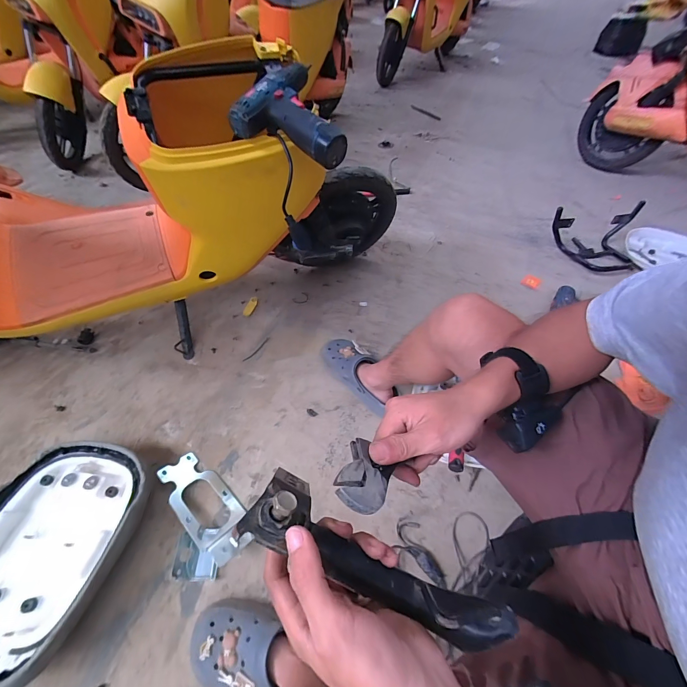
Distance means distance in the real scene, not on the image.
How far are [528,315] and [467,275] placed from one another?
243mm

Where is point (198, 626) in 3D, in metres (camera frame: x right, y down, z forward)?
(-0.235, 0.459, 0.526)

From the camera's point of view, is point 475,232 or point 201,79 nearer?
point 201,79

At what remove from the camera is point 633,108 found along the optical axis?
1457mm

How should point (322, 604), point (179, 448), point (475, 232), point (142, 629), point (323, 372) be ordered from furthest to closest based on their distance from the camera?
point (475, 232)
point (323, 372)
point (179, 448)
point (142, 629)
point (322, 604)

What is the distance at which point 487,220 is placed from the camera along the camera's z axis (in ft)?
4.62

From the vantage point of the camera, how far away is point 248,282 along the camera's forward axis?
3.739 feet

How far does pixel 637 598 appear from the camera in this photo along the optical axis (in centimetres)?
30.0

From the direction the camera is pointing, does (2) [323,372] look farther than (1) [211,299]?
No

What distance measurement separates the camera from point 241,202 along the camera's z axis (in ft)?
2.12

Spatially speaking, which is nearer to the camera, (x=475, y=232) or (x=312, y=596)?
(x=312, y=596)

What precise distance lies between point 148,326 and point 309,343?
1.632 feet

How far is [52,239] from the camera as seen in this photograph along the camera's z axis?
30.18 inches

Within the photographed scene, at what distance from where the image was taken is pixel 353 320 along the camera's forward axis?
3.311ft

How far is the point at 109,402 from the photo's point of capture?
83.6cm

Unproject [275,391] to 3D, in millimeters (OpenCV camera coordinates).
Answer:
(-176, 124, 844)

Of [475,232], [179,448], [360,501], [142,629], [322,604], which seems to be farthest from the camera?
[475,232]

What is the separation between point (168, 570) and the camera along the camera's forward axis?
0.62 metres

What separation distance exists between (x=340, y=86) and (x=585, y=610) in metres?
2.67

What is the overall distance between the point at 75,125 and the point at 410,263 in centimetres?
167.8

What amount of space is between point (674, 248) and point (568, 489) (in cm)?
135.1

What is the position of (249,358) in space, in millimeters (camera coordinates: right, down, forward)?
(-266, 43, 918)

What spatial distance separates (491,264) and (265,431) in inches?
39.04
